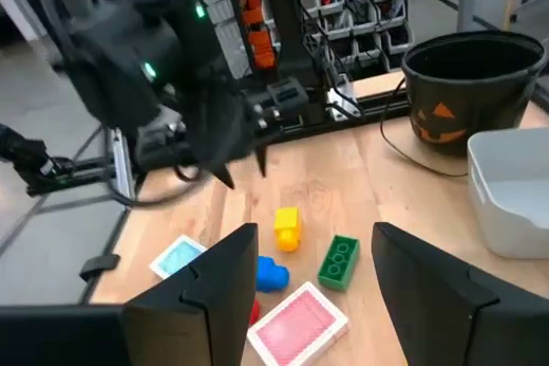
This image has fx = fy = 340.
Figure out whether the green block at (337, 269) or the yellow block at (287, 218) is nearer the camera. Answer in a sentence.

The yellow block at (287, 218) and the green block at (337, 269) differ in depth, and the closer of them is the green block.

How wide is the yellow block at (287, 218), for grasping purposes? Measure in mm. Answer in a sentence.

The true width of the yellow block at (287, 218) is 35 millimetres.

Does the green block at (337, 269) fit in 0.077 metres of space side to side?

Yes.

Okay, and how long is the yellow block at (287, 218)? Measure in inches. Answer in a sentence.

At its longest, the yellow block at (287, 218) measures roughly 2.4 inches.

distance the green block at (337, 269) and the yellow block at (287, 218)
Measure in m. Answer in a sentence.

Measured in 3D, the distance from the green block at (337, 269) to the yellow block at (287, 218) is 0.100 metres.

